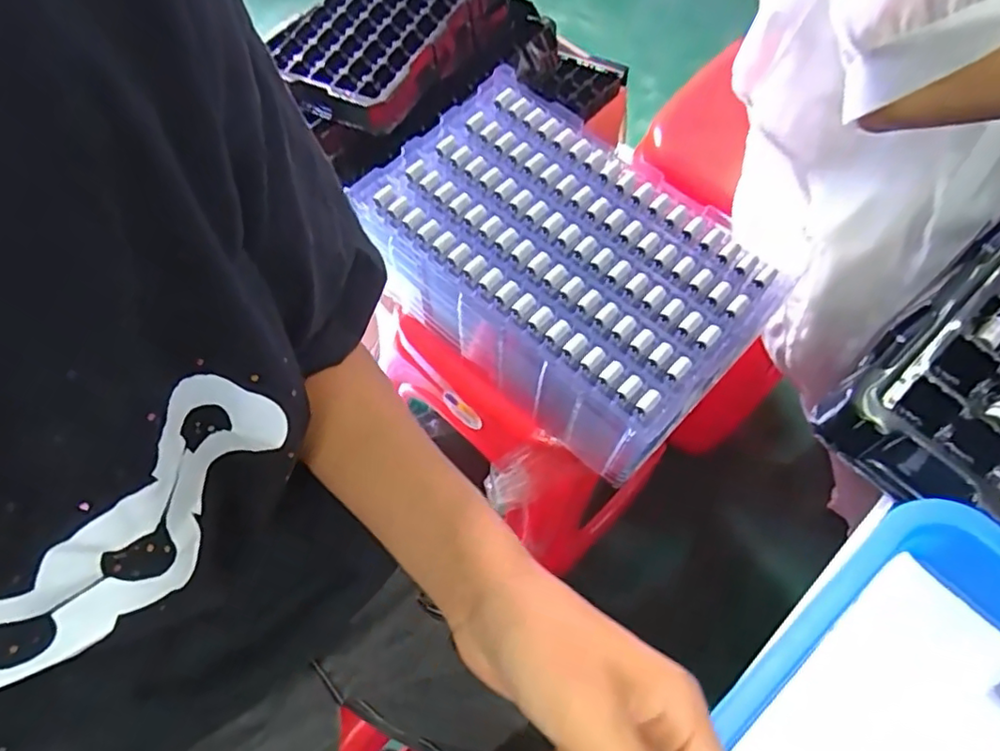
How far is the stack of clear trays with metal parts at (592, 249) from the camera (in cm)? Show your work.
Endpoints: (411, 140), (708, 391)
Physical size ≈ 39.4 cm
Apparent size = √((708 − 411)² + (391 − 140)²) = 389 px
Focal length ≈ 600 px
Distance = focal length × physical size / apparent size = 600 × 39.4 / 389 = 60.8 cm
